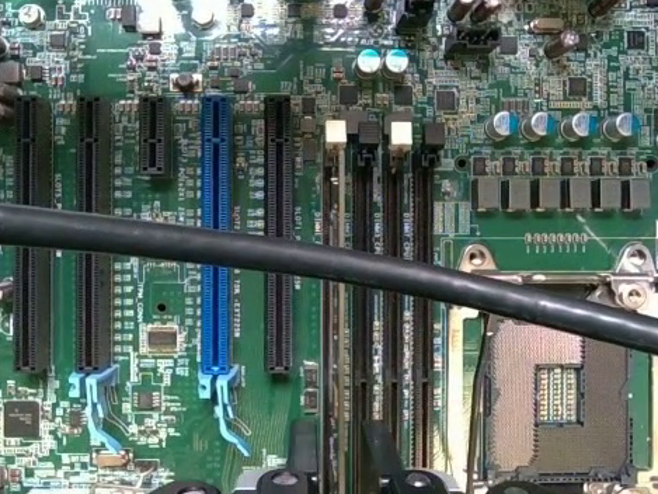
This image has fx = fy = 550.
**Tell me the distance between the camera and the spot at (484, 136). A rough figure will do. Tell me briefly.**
19 cm.

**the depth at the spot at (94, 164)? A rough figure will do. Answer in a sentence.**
It's roughly 18 cm from the lens.

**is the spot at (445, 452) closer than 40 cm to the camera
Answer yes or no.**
yes

